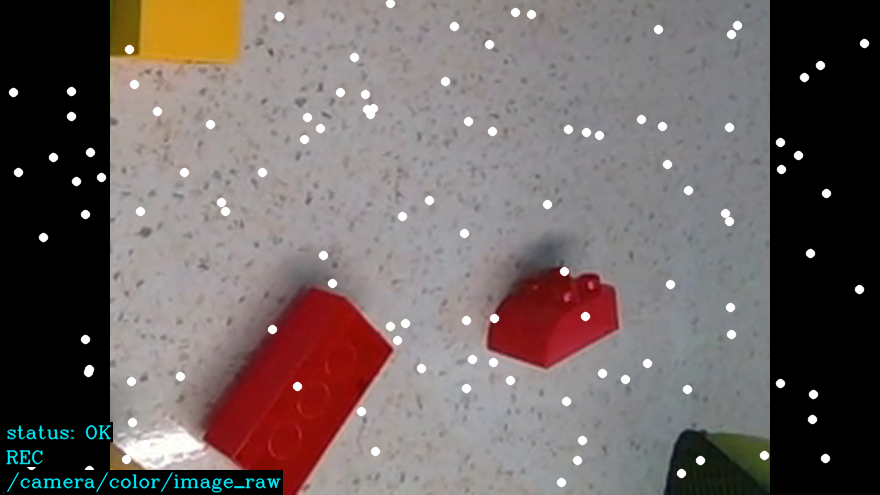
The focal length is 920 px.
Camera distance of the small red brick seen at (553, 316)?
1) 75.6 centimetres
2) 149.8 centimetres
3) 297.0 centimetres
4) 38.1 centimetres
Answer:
4
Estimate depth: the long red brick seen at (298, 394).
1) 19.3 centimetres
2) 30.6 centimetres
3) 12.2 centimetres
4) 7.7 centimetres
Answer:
2
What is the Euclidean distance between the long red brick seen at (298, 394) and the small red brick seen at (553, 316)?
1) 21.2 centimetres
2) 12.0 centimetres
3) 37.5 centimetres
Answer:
2
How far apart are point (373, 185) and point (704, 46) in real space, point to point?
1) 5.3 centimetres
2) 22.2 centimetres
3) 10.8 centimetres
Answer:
2
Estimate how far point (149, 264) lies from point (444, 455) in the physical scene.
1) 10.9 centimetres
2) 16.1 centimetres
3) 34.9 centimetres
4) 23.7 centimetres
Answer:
2
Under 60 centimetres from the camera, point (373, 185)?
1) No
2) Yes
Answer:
2
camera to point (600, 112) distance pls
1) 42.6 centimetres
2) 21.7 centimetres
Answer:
1
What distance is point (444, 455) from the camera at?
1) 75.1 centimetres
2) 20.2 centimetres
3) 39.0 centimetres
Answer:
3
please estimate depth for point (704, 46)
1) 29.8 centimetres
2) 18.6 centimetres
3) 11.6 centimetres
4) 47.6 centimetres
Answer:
4
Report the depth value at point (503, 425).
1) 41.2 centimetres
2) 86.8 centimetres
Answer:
1
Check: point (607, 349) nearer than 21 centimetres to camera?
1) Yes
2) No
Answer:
2
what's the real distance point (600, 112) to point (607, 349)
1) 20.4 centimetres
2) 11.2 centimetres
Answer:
2
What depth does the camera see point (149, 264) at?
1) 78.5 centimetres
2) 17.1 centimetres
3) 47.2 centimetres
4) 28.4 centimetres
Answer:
4
